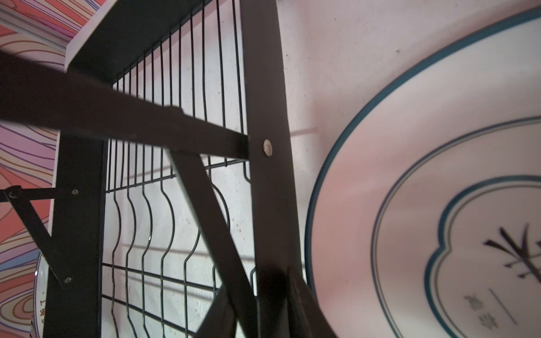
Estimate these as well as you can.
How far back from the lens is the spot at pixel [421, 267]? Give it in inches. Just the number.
3.9
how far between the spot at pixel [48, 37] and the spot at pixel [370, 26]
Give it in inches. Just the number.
32.3
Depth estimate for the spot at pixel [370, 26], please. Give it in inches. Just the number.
4.8
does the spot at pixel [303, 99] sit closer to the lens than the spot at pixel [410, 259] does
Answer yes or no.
No.
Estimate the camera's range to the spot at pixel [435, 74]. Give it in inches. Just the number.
3.4
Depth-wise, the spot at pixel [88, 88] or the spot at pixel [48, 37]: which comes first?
spot at pixel [88, 88]
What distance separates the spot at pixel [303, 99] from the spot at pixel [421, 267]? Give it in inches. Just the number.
4.7
